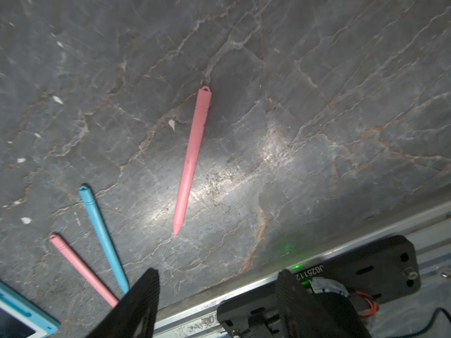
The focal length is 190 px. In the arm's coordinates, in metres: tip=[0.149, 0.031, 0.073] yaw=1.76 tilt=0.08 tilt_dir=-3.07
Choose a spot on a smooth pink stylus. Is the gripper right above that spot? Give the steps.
Smooth pink stylus: at (205, 94)
Going straight down, the gripper lands at: (223, 198)
Gap right in the image ≈ -0.013 m
Gap up in the image ≈ 0.078 m
Image right, in the arm's axes = (cos(yaw), sin(yaw)) = (cos(1.76), sin(1.76)) = (-0.188, 0.982)
Image up, in the arm's axes = (-sin(yaw), cos(yaw)) = (-0.982, -0.188)
Move = gap right · image right + gap up · image up = -0.013 · (-0.188, 0.982) + 0.078 · (-0.982, -0.188) = (-0.074, -0.027) m
Goal = tip + move = (0.149, 0.031) + (-0.074, -0.027) = (0.075, 0.004) m
Length of the move = √((-0.074)² + (-0.027)²) = 0.079 m
Lined up (within 0.02 m)? 0.079 ≥ 0.02, so no
